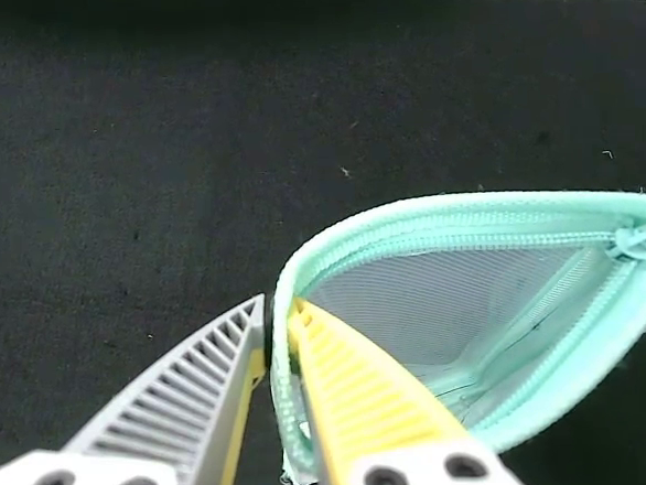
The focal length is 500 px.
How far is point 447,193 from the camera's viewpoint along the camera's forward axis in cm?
29.7

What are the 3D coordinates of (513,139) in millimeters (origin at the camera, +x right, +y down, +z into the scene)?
(114, -62, 306)

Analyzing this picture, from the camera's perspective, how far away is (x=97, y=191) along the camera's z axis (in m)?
0.288

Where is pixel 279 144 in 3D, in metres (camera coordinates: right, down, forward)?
(-0.026, -0.059, 0.298)

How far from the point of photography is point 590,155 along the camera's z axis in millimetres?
306

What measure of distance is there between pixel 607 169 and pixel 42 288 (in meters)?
0.334

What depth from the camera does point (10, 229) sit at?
11.10 inches

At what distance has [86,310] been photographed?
275 mm

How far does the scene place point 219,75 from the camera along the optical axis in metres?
0.306

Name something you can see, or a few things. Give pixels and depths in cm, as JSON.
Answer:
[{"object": "black cloth", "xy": [125, 136], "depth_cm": 29.6}]

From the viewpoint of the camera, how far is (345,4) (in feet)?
1.044

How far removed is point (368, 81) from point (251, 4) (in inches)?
3.55

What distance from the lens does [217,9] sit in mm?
314

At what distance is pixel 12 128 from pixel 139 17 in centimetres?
10.4

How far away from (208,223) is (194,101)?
77 mm
